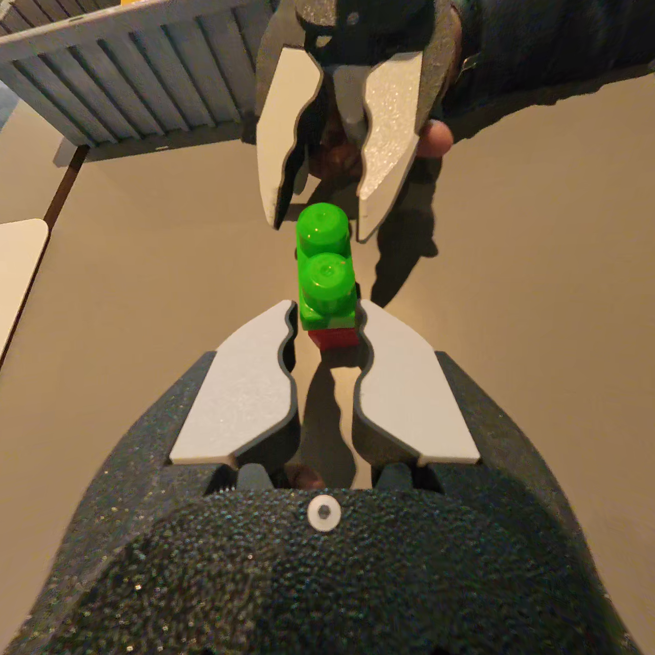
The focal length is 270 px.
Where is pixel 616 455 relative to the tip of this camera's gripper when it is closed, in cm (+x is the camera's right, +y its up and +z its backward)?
(16.4, -8.4, -1.3)

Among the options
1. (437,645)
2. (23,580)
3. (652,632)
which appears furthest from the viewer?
(23,580)

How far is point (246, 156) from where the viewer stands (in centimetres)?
28.8

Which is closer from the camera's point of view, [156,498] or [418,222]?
[156,498]

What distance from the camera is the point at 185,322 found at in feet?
0.77

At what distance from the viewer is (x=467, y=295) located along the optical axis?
0.656 ft

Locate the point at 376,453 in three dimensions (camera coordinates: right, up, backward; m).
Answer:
(0.012, -0.032, -0.070)

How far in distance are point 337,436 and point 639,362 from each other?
19.2 centimetres

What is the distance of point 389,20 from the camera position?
0.13 m

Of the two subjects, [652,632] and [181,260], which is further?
[181,260]

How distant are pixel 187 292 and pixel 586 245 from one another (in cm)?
31.5

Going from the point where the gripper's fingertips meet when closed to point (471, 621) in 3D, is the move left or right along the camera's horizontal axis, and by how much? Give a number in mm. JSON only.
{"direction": "right", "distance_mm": 20}

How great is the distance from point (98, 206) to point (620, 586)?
19.87 inches

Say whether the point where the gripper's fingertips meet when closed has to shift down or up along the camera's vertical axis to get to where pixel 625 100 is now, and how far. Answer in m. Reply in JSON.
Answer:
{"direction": "up", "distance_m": 0.180}

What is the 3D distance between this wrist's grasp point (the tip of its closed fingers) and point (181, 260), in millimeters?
185

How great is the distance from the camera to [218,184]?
0.28 m

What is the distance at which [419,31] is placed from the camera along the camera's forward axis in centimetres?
13.5

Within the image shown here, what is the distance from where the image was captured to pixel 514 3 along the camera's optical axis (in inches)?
7.71

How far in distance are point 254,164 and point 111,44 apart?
0.491 feet

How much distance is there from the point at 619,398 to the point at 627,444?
0.99 inches

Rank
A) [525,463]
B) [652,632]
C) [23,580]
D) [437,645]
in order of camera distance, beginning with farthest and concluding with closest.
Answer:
1. [23,580]
2. [652,632]
3. [525,463]
4. [437,645]

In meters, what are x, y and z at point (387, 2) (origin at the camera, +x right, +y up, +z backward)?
(0.029, 0.159, -0.134)

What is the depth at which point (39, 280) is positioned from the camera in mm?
280

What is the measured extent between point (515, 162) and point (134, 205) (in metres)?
0.37

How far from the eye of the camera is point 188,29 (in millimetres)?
234

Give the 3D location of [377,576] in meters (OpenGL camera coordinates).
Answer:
(0.008, -0.038, -0.042)

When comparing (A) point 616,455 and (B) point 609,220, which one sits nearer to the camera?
(A) point 616,455
